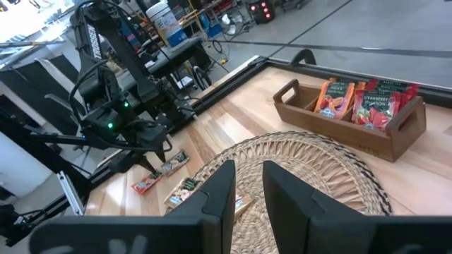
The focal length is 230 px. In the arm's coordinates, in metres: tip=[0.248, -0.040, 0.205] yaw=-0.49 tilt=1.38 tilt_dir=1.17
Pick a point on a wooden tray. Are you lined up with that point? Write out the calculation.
Wooden tray: at (385, 144)
Going straight down, the gripper lands: below the image
Error right in the image: about 0.134 m
Error up in the image: about 0.163 m
Image right, in the arm's axes = (cos(yaw), sin(yaw)) = (cos(-0.49), sin(-0.49)) = (0.882, -0.471)
Image up, in the arm's axes = (-sin(yaw), cos(yaw)) = (0.471, 0.882)
Move = error right * image right + error up * image up = 0.134 * (0.882, -0.471) + 0.163 * (0.471, 0.882) = (0.195, 0.081) m
Goal = tip + move = (0.248, -0.040) + (0.195, 0.081) = (0.443, 0.041) m
Length of the move = sqrt(0.195^2 + 0.081^2) = 0.211 m
Lined up (within 0.02 m)? 0.211 >= 0.02, so no
